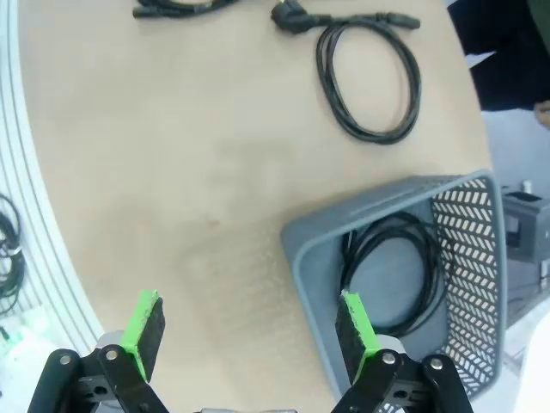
Range to the spot at <336, 56>? Tell me briefly.

Close to 33.7 cm.

Tell me the distance from the camera to the spot at <412, 243>. Tell me briefly.

Close to 38.3 cm.

Please report the distance between the lens and the spot at <124, 286>. Tell me briefly.

Roughly 34.2 cm.

Depth to the spot at <332, 178>, please. Tell me briefly.

Roughly 36.0 cm from the viewpoint.

Say the depth of the spot at <363, 49>. Tell me briefly.

The depth is 33.9 cm.

distance camera the spot at <477, 218>
Tell me briefly.

Roughly 29.5 cm.

